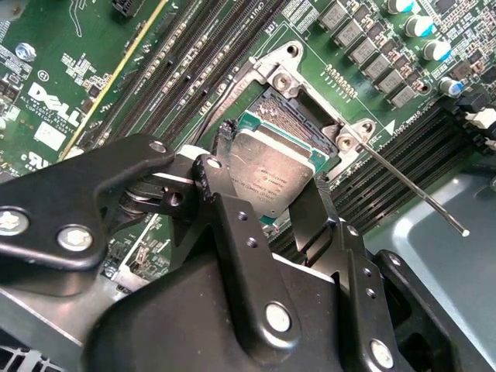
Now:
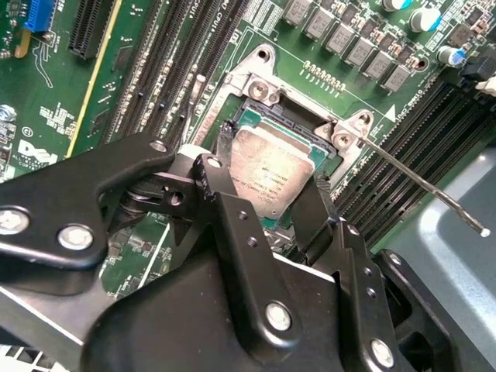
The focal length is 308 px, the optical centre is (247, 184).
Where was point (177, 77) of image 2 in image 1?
[208, 54]
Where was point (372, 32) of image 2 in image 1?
[390, 51]
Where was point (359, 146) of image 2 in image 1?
[358, 150]
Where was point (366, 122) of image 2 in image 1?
[367, 131]
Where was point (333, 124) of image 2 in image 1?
[340, 126]
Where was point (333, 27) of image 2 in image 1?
[359, 39]
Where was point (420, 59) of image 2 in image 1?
[424, 84]
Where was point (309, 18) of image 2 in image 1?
[340, 27]
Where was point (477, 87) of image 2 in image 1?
[466, 117]
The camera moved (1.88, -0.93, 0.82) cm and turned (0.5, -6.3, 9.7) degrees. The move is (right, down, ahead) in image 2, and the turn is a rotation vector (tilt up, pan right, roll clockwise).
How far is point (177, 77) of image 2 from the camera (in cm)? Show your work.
Match in image 1: (208, 54)
Lens distortion: small
Without the rotation = (208, 54) rotated by (-0.5, 6.3, -9.7) degrees = (221, 64)
Parallax in x = 221 - 177 = 44 px
Pixels from centre = 221 - 247 = -26 px
Depth = (focal length × move right - pixels from centre × move ahead) / parallax = (308 × 1.88 - (-26) × 0.82) / 44 = (579.04 - (-21.32)) / 44 = 600.36 / 44 = 13.6 cm
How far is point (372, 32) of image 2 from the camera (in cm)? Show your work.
Match in image 1: (390, 51)
Lens distortion: small
Without the rotation = (390, 51) rotated by (-0.5, 6.3, -9.7) degrees = (406, 21)
Parallax in x = 406 - 372 = 34 px
Pixels from centre = 406 - 247 = 159 px
Depth = (focal length × move right - pixels from centre × move ahead) / parallax = (308 × 1.88 - 159 × 0.82) / 34 = (579.04 - 130.38) / 34 = 448.66 / 34 = 13.2 cm
